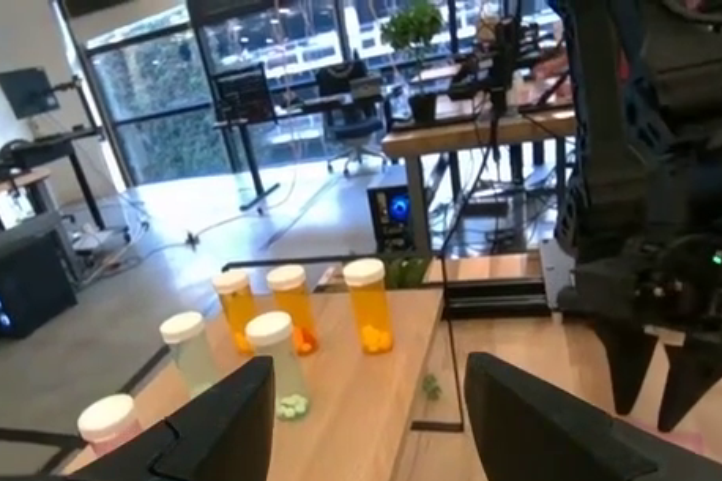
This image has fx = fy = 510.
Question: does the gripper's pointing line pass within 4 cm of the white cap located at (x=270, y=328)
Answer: Nope.

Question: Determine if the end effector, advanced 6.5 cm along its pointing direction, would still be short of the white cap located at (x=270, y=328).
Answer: Yep.

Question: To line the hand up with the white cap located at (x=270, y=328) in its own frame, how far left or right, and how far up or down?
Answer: Left: 3.9 cm / down: 6.1 cm.

